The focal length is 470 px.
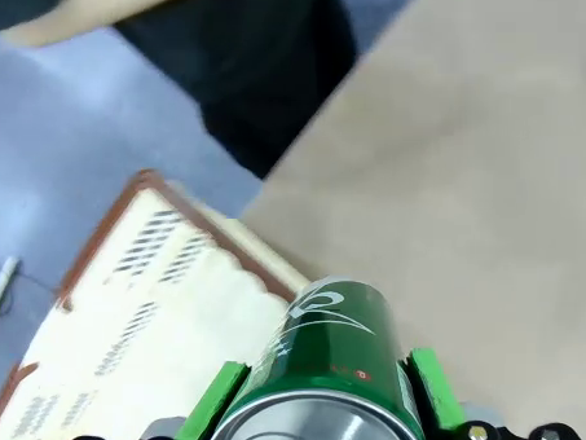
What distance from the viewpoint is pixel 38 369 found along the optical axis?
0.403 m

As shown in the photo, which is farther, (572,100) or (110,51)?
(110,51)

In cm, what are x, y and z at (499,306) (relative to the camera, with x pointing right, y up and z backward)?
(22.5, -9.2, -47.1)

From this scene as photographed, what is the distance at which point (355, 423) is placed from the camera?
0.307 feet

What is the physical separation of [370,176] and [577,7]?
38.5 centimetres

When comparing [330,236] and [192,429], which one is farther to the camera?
[330,236]

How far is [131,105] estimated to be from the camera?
1.802 m

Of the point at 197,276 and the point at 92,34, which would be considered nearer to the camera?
the point at 197,276

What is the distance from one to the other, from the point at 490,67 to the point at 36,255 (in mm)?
1851

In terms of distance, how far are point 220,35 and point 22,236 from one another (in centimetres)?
168.1

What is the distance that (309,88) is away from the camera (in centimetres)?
76.2

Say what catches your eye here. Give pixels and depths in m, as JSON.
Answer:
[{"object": "Shopping basket", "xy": [135, 316], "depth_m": 0.508}]

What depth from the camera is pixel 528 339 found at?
45.4cm

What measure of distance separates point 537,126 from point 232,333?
0.441 metres

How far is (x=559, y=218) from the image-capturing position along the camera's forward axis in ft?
1.546

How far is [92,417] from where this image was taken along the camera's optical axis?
0.562 metres

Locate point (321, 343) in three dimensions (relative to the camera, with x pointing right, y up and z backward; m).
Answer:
(0.007, -0.032, -0.121)

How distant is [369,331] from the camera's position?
137 mm
